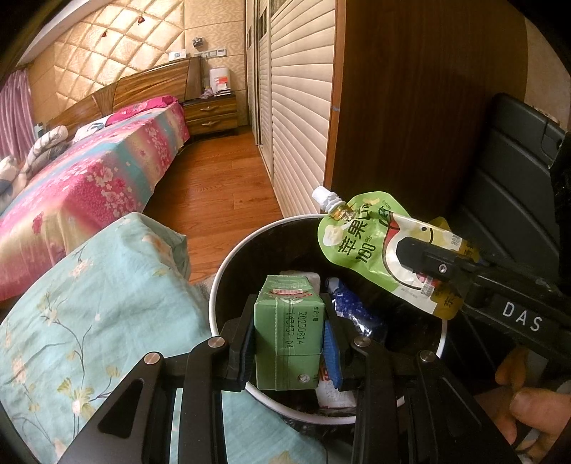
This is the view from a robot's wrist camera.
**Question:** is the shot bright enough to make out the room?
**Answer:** Yes, well lit

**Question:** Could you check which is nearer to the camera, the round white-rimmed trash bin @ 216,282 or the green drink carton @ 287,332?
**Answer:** the green drink carton

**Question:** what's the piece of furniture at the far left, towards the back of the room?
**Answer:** It's a bed with a pink floral cover and a wooden headboard.

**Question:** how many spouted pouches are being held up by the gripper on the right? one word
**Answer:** One

